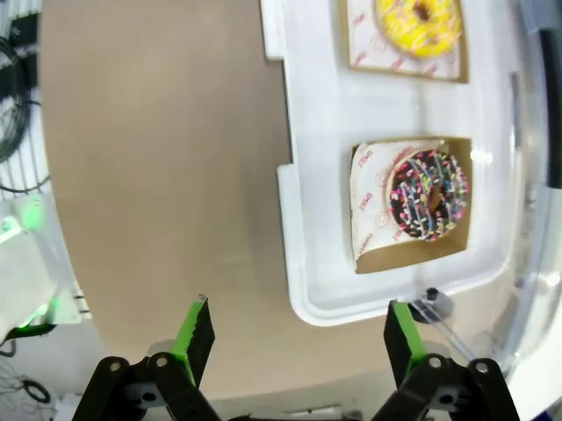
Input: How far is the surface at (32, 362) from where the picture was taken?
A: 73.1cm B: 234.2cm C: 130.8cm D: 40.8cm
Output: C: 130.8cm
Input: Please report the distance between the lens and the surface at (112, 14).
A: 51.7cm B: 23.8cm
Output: B: 23.8cm
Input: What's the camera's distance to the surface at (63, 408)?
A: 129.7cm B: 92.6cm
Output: A: 129.7cm
